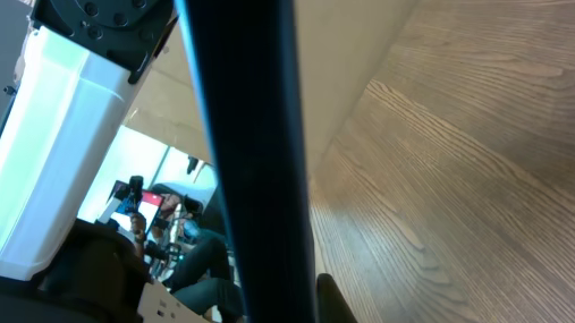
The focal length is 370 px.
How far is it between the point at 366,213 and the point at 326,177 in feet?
0.716

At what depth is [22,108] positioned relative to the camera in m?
0.223

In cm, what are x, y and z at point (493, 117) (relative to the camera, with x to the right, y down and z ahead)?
(28.2, -6.0, 48.2)

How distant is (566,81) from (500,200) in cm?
15.9

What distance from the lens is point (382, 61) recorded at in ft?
2.778

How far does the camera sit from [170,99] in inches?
35.59

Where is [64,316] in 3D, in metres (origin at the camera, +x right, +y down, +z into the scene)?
(-0.164, 0.115, 0.282)

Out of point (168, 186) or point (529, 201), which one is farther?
point (168, 186)

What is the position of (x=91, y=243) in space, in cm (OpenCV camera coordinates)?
(-16.3, 6.8, 31.7)

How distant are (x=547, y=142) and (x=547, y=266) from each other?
0.468ft

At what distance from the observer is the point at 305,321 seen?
0.063 metres

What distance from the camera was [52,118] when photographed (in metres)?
0.225

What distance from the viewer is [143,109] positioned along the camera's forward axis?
91.3 centimetres

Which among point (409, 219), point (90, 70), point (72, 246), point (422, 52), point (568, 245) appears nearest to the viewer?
point (90, 70)

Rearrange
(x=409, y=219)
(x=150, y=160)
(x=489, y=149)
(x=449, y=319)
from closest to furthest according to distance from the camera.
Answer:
(x=449, y=319) < (x=489, y=149) < (x=409, y=219) < (x=150, y=160)

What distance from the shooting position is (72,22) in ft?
0.647

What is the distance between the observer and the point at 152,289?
0.348m

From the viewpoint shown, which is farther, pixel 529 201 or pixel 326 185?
pixel 326 185

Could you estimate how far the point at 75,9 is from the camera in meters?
0.194

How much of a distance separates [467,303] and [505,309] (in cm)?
4.7

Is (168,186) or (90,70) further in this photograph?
(168,186)

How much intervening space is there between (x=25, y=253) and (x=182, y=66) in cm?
66.4

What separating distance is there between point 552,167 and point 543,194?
0.032 metres
